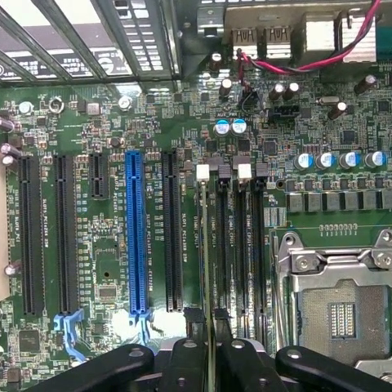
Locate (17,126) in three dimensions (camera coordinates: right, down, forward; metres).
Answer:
(-0.105, -0.041, 0.187)

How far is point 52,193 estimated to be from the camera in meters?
0.186

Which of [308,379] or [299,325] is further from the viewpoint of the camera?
[299,325]

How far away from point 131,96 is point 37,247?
0.104m

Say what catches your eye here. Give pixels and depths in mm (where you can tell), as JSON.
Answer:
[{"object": "CPU socket", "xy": [343, 313], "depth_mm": 183}, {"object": "ram", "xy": [206, 246]}]

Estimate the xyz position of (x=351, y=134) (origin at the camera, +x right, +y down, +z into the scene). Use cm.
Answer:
(9.0, -3.6, 18.6)

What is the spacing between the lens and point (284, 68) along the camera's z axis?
179 millimetres

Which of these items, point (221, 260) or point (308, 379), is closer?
point (308, 379)

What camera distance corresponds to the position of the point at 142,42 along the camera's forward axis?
14.5 centimetres

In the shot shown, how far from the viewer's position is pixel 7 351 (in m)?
0.185

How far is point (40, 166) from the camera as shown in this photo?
18.7cm

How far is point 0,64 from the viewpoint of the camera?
0.161m

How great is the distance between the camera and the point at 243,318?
18.4 cm

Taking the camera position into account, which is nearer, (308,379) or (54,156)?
(308,379)

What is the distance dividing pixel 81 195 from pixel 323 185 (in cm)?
14.0

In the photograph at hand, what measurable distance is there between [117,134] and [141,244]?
65 mm

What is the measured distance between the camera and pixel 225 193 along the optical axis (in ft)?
0.601

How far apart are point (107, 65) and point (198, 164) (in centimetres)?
7.2
